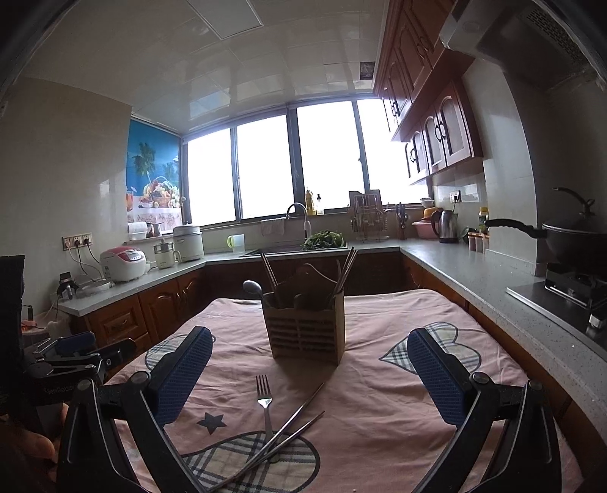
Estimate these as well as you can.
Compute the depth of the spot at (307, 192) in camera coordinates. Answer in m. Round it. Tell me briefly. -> 2.1m or so.
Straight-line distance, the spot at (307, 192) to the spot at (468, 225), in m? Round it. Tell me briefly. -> 1.4m or so.
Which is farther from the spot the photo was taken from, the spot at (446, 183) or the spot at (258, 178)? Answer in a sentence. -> I think the spot at (258, 178).
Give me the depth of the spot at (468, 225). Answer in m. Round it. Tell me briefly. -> Around 1.4m.
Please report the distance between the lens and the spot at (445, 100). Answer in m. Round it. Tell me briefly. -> Close to 0.9m.
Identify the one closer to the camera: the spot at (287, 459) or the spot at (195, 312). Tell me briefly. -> Going with the spot at (287, 459).
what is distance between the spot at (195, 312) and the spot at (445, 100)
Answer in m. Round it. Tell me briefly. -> Somewhere around 2.1m.
